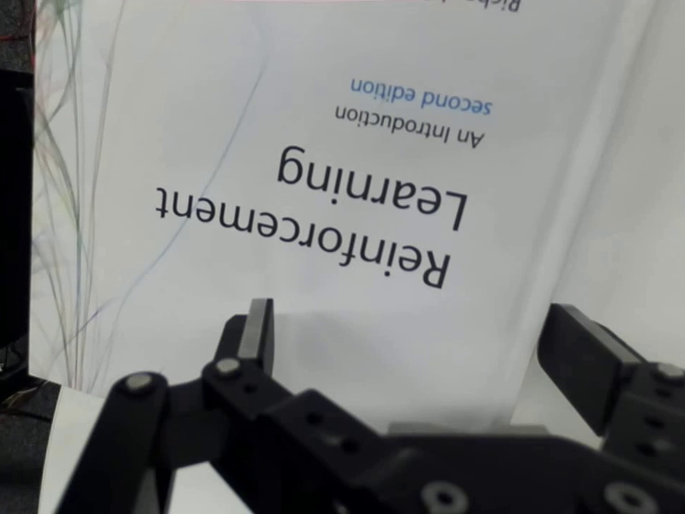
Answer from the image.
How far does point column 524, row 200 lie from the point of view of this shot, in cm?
15.3 cm
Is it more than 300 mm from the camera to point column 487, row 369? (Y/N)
N
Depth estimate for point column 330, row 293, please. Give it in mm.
175 mm
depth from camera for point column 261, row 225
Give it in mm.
172 mm
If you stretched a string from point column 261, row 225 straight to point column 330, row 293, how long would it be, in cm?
3.5 cm
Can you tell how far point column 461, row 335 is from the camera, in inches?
6.6 in
